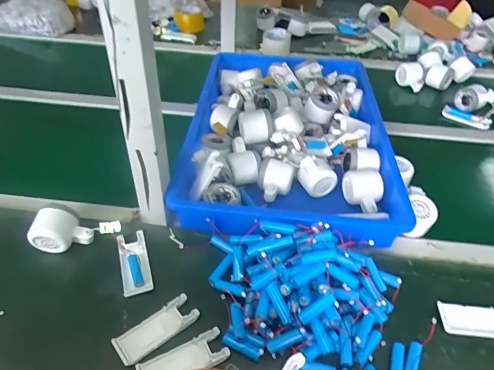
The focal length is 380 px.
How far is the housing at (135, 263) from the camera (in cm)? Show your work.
Opposite edges: (121, 234), (133, 295)
Actual size ≈ 8.9 cm
Apparent size = sqrt((133 - 121)^2 + (295 - 234)^2) = 62 px
Depth = focal length * actual size / apparent size = 380 * 8.9 / 62 = 54.5 cm
